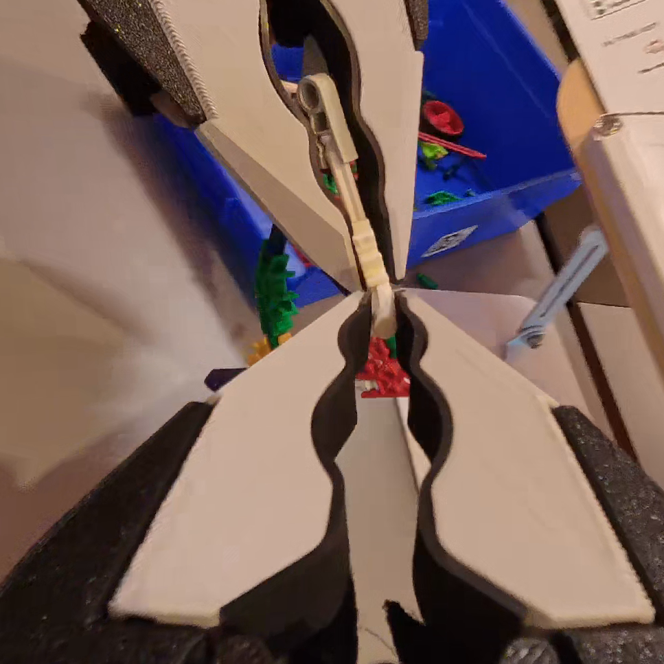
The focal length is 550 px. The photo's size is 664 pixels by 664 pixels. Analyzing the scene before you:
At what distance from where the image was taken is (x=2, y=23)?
0.372 metres

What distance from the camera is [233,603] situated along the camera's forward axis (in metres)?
0.064

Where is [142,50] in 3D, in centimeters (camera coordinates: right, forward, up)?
(-4.2, 13.3, 6.3)

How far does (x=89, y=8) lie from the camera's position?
13.2cm

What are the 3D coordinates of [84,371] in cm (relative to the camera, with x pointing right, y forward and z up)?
(-11.9, 28.7, -2.1)

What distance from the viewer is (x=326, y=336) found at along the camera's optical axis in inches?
4.49

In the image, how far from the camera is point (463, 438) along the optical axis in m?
0.085

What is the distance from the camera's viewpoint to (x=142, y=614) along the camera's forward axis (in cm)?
6.4

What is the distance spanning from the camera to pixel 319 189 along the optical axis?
0.151 m

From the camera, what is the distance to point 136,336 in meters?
0.306

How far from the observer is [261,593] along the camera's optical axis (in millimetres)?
65

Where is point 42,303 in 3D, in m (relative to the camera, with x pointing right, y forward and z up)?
(-0.143, 0.296, 0.013)
